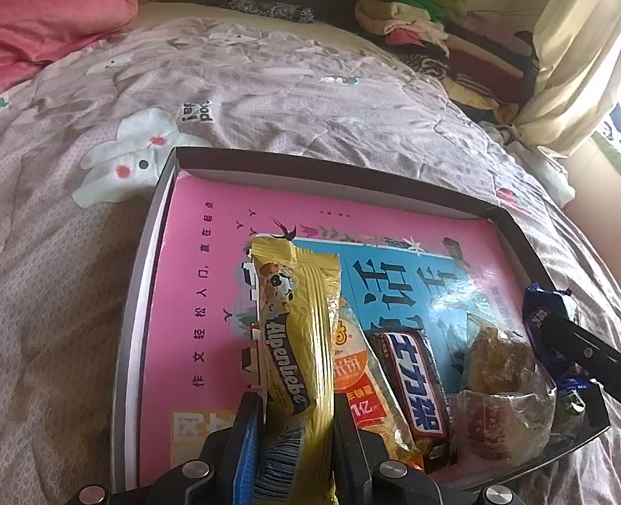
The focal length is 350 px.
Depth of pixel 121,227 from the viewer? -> About 0.193 m.
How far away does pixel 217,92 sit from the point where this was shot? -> About 0.382 m.
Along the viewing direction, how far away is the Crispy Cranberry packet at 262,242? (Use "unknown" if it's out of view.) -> unknown
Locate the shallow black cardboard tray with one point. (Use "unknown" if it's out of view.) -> 519,233
